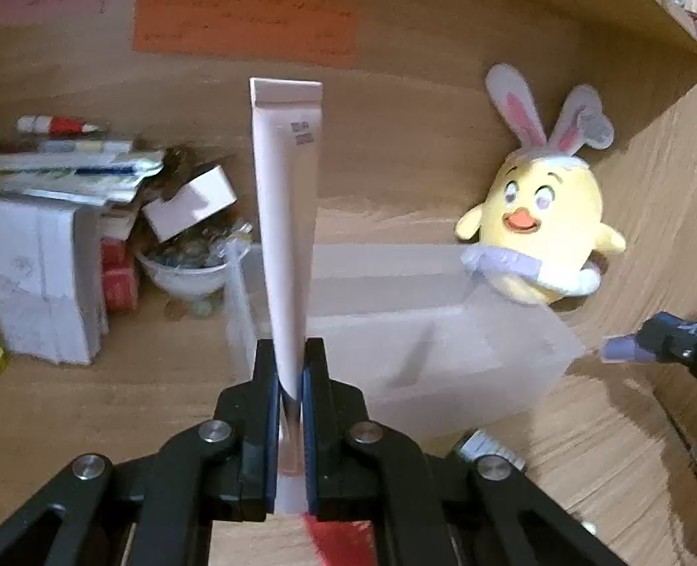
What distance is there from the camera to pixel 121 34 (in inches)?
10.47

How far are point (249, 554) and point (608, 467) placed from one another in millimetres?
298

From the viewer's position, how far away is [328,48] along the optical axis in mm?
345

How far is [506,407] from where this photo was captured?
30.3 centimetres

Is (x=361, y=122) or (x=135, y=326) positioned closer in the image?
(x=135, y=326)

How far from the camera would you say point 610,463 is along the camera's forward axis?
287 mm

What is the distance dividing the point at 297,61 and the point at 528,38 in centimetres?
29.3

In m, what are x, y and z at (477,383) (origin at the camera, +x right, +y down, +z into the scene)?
(0.084, 0.064, 0.250)

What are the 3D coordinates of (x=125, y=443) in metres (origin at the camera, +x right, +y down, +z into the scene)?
(-0.142, 0.110, 0.227)

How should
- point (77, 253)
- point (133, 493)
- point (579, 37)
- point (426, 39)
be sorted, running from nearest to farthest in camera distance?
point (133, 493) < point (77, 253) < point (426, 39) < point (579, 37)

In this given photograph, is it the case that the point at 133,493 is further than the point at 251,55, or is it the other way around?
the point at 251,55

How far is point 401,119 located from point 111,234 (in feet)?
1.027

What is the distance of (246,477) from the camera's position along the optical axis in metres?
0.068

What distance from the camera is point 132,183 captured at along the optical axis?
0.774 feet

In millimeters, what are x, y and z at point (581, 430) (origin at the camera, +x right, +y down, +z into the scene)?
(218, 137, 317)

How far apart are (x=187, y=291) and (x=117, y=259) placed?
2.66 inches

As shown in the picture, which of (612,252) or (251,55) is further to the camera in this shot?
(612,252)

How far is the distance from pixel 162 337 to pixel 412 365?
0.704ft

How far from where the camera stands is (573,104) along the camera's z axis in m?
0.420

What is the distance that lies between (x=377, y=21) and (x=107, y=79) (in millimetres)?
262

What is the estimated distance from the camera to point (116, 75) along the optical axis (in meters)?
0.286

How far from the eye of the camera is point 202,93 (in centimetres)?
32.7

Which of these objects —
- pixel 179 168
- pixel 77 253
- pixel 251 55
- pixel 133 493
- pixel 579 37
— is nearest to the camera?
pixel 133 493
